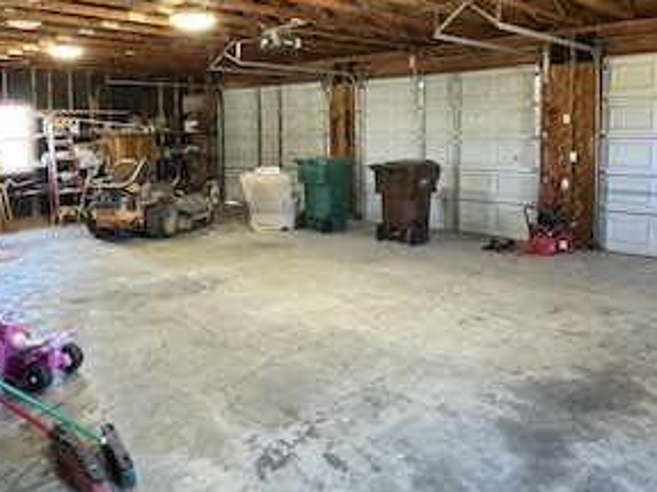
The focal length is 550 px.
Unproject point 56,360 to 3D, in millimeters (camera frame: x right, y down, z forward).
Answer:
(-1716, 684, 3392)

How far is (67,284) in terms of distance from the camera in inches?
219

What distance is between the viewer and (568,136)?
7.60 metres

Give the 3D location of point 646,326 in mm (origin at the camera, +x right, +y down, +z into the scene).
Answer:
(2438, 553, 4848)

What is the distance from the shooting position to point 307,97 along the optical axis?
410 inches

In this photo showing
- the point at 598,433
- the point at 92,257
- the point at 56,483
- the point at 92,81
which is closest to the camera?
the point at 56,483

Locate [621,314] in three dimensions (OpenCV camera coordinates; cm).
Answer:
(239, 50, 512)

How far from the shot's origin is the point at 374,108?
9555 mm

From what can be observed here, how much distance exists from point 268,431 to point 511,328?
2.42 meters

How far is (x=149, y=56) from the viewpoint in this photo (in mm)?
9084

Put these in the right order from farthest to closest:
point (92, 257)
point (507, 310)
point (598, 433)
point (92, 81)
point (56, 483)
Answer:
1. point (92, 81)
2. point (92, 257)
3. point (507, 310)
4. point (598, 433)
5. point (56, 483)

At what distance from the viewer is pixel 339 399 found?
3404mm

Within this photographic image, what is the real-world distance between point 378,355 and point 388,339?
314 millimetres

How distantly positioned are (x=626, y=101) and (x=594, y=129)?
0.48 meters

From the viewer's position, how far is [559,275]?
21.0ft

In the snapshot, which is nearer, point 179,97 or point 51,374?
point 51,374

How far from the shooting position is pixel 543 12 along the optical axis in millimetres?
6514

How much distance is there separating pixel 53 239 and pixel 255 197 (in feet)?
10.2

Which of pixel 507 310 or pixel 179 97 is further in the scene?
pixel 179 97

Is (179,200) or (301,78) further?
(301,78)

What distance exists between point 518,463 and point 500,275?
143 inches

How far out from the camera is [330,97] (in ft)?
32.9

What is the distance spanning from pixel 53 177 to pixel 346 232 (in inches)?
206
